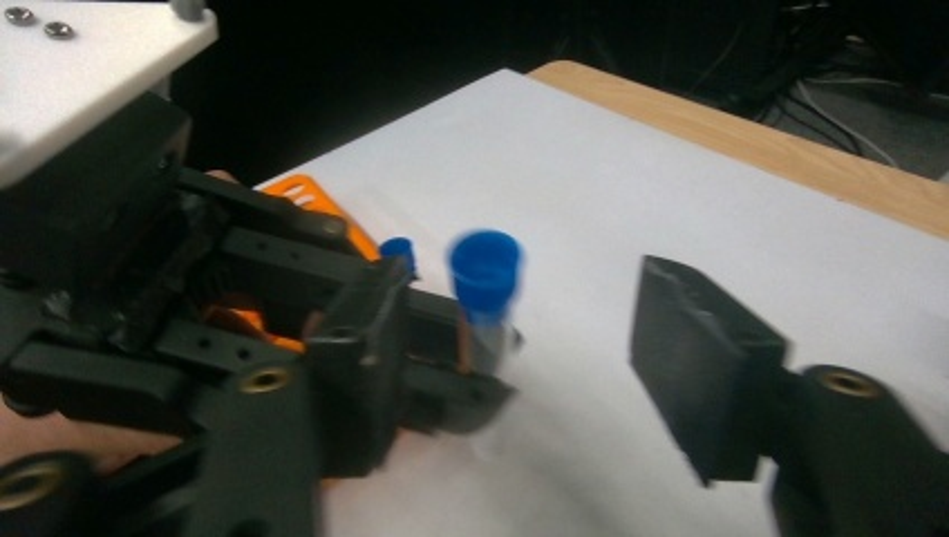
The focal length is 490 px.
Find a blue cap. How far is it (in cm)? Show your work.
Position in the image: (486, 251)
Endpoints: (485, 231), (485, 321)
Size in the image = 321 - 231 = 90 px
Real size ≈ 2.0 cm
Distance = focal length · real size / size in the image = 490 · 2.0 / 90 = 10.9 cm
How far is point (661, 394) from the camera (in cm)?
8.9
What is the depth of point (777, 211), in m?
0.37
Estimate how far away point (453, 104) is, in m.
0.57
